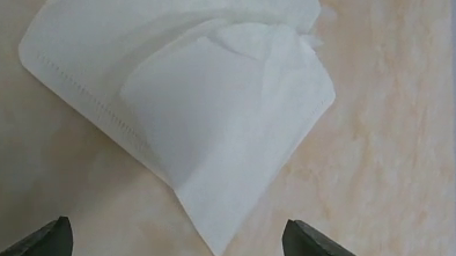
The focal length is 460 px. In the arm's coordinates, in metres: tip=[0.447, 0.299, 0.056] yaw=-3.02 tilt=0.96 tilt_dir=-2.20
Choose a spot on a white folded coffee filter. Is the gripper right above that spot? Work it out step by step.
White folded coffee filter: at (186, 80)
Going straight down, the gripper lands at: (115, 206)
Gap right in the image ≈ 0.031 m
Gap up in the image ≈ 0.047 m
Image right, in the arm's axes = (cos(yaw), sin(yaw)) = (cos(-3.02), sin(-3.02)) = (-0.993, -0.121)
Image up, in the arm's axes = (-sin(yaw), cos(yaw)) = (0.121, -0.993)
Move = gap right × image right + gap up × image up = 0.031 × (-0.993, -0.121) + 0.047 × (0.121, -0.993) = (-0.025, -0.050) m
New position = tip + move = (0.447, 0.299) + (-0.025, -0.050) = (0.422, 0.249) m
Length of the move = √((-0.025)² + (-0.050)²) = 0.056 m
Lined up (within 0.02 m)? 0.056 ≥ 0.02, so no
